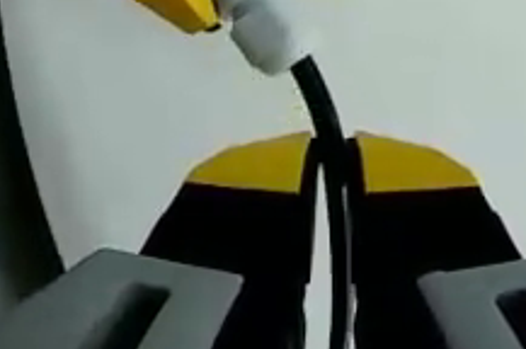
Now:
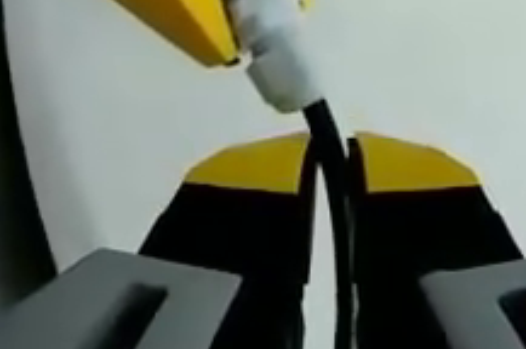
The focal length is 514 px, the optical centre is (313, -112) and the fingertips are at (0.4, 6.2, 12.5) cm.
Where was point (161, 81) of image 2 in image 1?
[155, 72]
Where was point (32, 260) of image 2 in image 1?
[36, 249]
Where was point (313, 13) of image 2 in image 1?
out of view
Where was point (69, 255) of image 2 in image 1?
[72, 250]
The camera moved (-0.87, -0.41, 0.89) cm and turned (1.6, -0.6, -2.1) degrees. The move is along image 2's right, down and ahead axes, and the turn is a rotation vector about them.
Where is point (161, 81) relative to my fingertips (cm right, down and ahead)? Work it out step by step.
Same point in image 1: (155, 72)
Lens distortion: too large to triangulate
Estimated depth ≈ 28.9 cm
Right of the camera ≈ -9.4 cm
Down from the camera ≈ 11.8 cm
Offset = (right, down, depth) - fingertips = (-9.4, 11.8, 28.9) - (0.4, 6.2, 12.5) = (-9.8, 5.6, 16.4) cm
Between the fingers? no
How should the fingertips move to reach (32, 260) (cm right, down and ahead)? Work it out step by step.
Same point in image 1: (36, 249)
Lens distortion: too large to triangulate
Estimated depth ≈ 18.9 cm
Right of the camera ≈ -15.0 cm
Down from the camera ≈ 19.9 cm
Offset = (right, down, depth) - fingertips = (-15.0, 19.9, 18.9) - (0.4, 6.2, 12.5) = (-15.4, 13.7, 6.4) cm
Between the fingers? no
